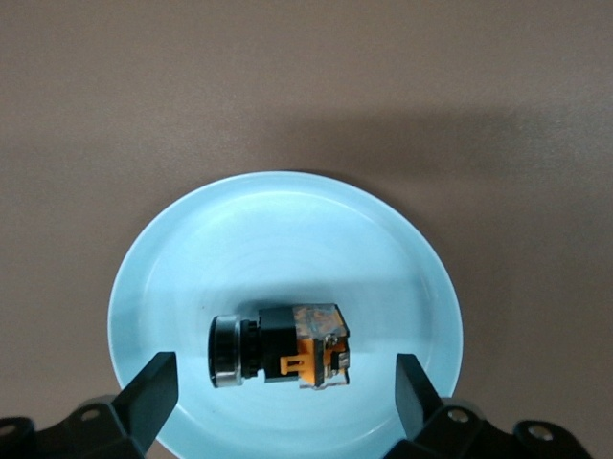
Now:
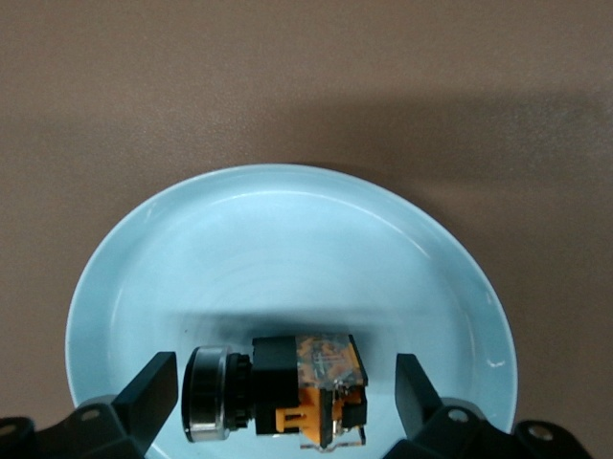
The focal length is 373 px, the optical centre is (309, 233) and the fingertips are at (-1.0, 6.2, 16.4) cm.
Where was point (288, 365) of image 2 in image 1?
[288, 326]
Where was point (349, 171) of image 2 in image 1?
[332, 176]
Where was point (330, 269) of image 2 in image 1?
[319, 252]
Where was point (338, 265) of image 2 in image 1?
[325, 249]
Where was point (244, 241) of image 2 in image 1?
[250, 232]
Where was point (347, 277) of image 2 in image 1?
[332, 259]
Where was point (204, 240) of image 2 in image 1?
[218, 233]
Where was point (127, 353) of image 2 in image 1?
[156, 327]
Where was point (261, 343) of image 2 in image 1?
[265, 313]
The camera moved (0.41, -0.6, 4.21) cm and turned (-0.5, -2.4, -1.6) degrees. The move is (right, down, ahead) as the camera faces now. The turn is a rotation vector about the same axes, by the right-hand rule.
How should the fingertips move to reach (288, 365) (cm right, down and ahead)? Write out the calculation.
In image 1: (288, 326)
Lens distortion: small
Without the rotation = (288, 326) rotated by (0.5, 2.4, 1.6) degrees = (301, 322)
Parallax in y = 322 − 365 = -43 px
Pixels from centre = 322 − 233 = 89 px
Depth = (focal length × move down − pixels from centre × move ahead) / parallax = (373 × (-0.6) − 89 × 4.21) / (-43) = (-223.8 − 374.69) / (-43) = -598.49 / (-43) = 13.9 cm
Right of the camera = (x − centre x) × depth / focal length = (288 − 309) × 13.9 / 373 = -0.8 cm
Down from the camera = (y − centre y) × depth / focal length = (365 − 233) × 13.9 / 373 = 4.9 cm
From the fingertips = (right, down, depth) − fingertips = (-0.8, 4.9, 13.9) − (-1.0, 6.2, 16.4) = (0.2, -1.3, -2.5) cm
Between the fingers? maybe
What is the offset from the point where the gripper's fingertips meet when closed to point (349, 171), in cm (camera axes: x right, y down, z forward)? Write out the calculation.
In image 1: (332, 176)
Lens distortion: small
Without the rotation = (332, 176) rotated by (0.5, 2.4, 1.6) degrees = (349, 173)
Parallax in y = 173 − 171 = 2 px, too small to triangulate
Depth by eye ≈ 14.6 cm
Right of the camera = (x − centre x) × depth / focal length = (349 − 309) × 14.6 / 373 = 1.6 cm
Down from the camera = (y − centre y) × depth / focal length = (171 − 233) × 14.6 / 373 = -2.4 cm
From the fingertips = (right, down, depth) − fingertips = (1.6, -2.4, 14.6) − (-1.0, 6.2, 16.4) = (2.6, -8.6, -1.8) cm
Between the fingers? no
